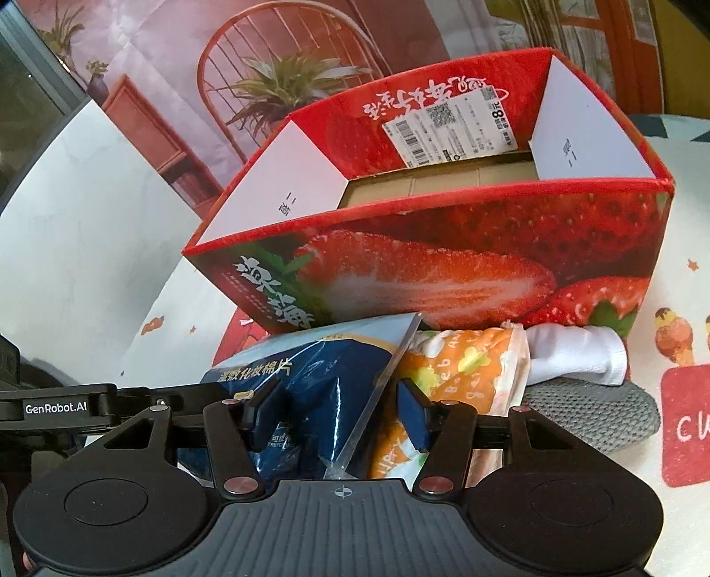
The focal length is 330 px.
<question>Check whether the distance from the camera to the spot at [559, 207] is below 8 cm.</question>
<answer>nope</answer>
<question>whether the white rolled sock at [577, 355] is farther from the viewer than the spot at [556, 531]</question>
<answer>yep</answer>
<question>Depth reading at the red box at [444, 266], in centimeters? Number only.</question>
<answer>16.6</answer>
